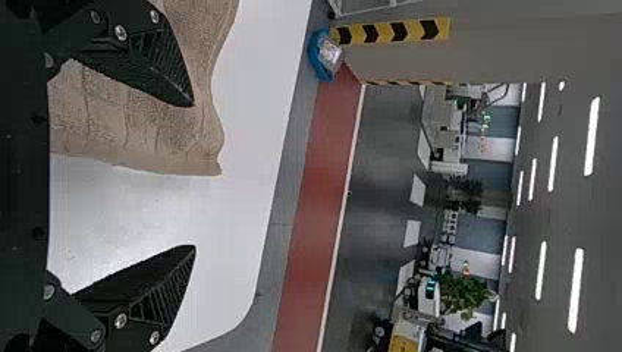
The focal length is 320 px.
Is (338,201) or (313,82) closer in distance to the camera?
(313,82)

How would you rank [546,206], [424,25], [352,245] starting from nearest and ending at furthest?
[424,25], [352,245], [546,206]

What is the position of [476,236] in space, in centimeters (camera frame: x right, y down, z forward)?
(710.0, 275.9, 1404.3)

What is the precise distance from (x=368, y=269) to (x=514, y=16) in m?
3.168

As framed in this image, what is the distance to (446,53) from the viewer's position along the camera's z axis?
2.135 metres

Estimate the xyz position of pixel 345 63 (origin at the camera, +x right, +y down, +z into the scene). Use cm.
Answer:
(24.3, -91.0, 260.9)

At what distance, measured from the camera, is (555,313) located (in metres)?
5.640

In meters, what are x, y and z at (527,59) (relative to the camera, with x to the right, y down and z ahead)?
(1.367, -0.745, 2.039)

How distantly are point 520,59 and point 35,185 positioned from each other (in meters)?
2.516

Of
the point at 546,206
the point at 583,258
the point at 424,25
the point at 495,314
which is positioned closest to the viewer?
the point at 424,25

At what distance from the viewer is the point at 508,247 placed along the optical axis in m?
12.017

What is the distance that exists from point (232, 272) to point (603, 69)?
2641mm

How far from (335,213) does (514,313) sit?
923.3 centimetres

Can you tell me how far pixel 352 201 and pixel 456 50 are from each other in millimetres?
1663

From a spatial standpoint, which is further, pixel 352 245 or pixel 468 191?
pixel 468 191

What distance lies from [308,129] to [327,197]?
0.682 metres

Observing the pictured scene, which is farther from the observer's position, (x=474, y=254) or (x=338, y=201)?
(x=474, y=254)

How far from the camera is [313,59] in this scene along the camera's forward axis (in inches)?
80.42

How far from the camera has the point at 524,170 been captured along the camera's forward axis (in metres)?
10.864

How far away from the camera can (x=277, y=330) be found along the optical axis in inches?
83.52

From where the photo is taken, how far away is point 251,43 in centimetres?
33.6

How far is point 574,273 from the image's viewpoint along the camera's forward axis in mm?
4916

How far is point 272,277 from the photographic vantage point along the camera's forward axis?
1966 mm
